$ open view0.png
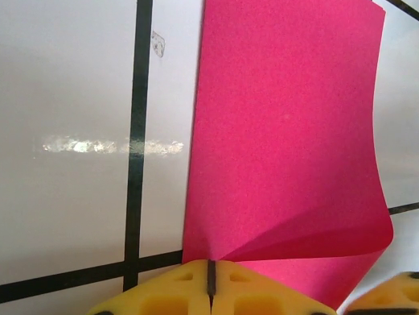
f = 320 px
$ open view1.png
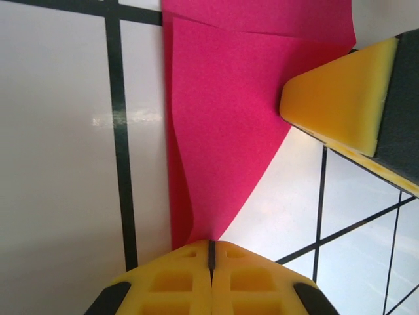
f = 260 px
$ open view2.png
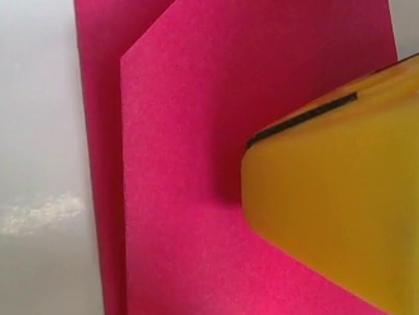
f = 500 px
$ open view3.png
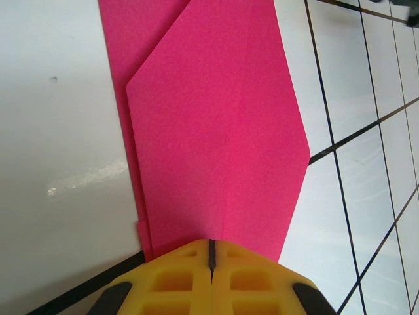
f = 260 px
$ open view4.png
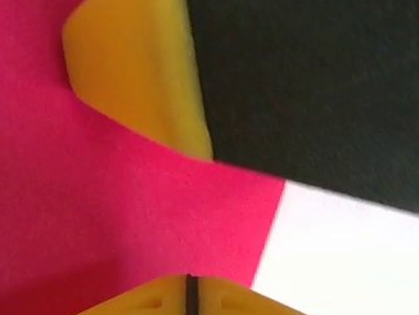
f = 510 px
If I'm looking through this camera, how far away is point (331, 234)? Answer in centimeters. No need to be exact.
15 centimeters

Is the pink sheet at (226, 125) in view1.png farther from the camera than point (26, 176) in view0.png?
yes

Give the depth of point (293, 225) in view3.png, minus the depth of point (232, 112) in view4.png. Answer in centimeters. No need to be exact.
6 centimeters

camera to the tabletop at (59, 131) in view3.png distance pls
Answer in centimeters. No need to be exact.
7 centimeters

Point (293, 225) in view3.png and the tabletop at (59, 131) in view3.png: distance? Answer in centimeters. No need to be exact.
12 centimeters

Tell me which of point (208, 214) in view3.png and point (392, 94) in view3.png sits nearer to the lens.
point (208, 214) in view3.png

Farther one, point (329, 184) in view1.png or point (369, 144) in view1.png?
point (329, 184) in view1.png

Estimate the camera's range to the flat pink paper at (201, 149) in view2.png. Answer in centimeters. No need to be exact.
10 centimeters

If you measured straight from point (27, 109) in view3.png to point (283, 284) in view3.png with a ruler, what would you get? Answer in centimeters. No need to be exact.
8 centimeters

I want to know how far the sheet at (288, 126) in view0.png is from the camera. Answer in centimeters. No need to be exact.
11 centimeters

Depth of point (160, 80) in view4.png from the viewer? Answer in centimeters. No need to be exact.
8 centimeters

